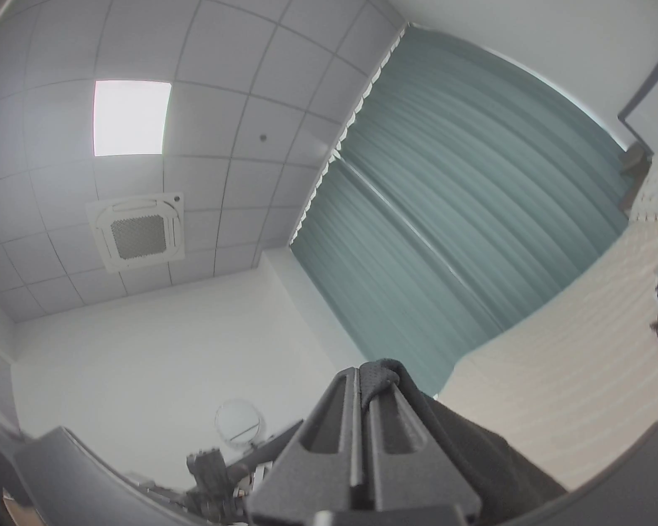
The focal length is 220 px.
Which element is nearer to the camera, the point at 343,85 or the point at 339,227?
the point at 343,85

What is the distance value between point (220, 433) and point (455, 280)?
2.755m

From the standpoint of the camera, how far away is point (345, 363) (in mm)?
2477

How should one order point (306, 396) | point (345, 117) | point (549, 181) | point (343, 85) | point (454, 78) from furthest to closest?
point (306, 396) > point (345, 117) > point (343, 85) > point (454, 78) > point (549, 181)

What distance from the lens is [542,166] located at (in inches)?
39.85

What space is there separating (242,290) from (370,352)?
195.8cm

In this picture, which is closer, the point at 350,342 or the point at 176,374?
the point at 176,374

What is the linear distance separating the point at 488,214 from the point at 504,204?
145 mm

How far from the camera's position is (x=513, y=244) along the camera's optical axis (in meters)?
1.294

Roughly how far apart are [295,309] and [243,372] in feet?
3.291

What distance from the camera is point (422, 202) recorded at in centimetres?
180.0

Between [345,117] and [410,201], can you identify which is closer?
[410,201]

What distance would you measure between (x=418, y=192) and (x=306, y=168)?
4.549ft

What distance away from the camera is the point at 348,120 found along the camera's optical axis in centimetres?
218.8

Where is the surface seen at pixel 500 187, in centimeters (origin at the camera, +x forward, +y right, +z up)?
(128.4, 129.4, 57.6)

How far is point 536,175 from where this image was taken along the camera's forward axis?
1.062 meters

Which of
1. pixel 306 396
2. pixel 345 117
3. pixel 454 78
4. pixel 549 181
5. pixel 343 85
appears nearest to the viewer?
pixel 549 181

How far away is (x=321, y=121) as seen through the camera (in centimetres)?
206.1

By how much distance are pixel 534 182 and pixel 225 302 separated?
11.634 feet

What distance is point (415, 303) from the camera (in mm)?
2042

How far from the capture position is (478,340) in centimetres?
161.0

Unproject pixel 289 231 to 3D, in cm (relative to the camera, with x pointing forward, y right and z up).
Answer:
(325.1, -60.0, 47.4)

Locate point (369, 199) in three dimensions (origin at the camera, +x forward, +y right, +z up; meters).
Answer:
(2.217, 0.427, 0.680)
